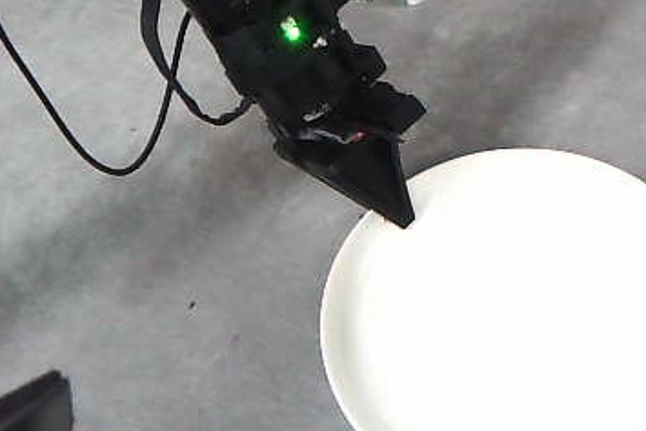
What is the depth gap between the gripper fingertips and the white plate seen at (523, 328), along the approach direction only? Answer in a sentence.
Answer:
The white plate seen at (523, 328) lies ahead of the gripper tips, along the gripper axis, by 0.287 m.
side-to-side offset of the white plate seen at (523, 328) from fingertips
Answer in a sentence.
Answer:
The lateral shift required before the jaws line up with the white plate seen at (523, 328) is 0.081 m right.
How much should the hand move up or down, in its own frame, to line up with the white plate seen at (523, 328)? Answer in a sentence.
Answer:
The gripper's vertical error to the white plate seen at (523, 328), expressed in its own frame, is 0.155 m down.
